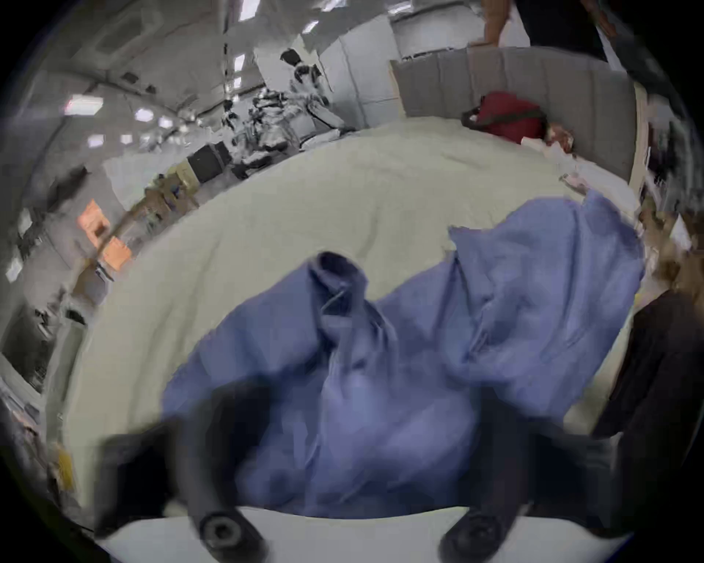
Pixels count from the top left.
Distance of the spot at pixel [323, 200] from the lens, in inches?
13.3
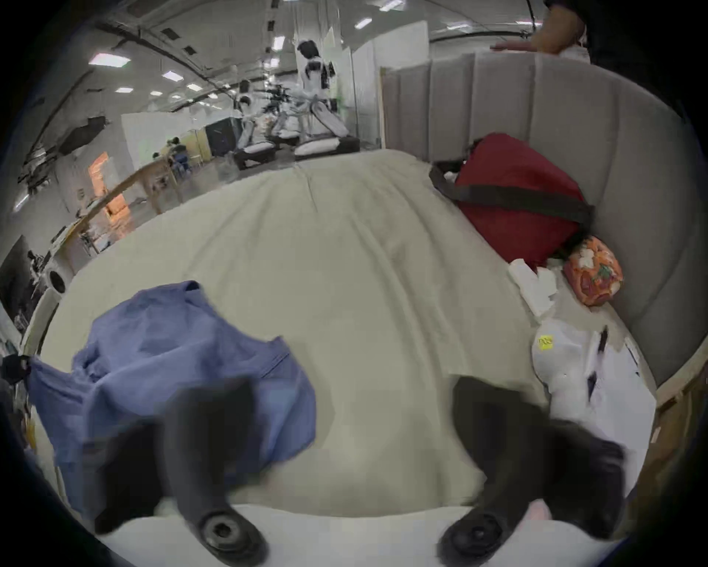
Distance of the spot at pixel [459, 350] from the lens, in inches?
6.5
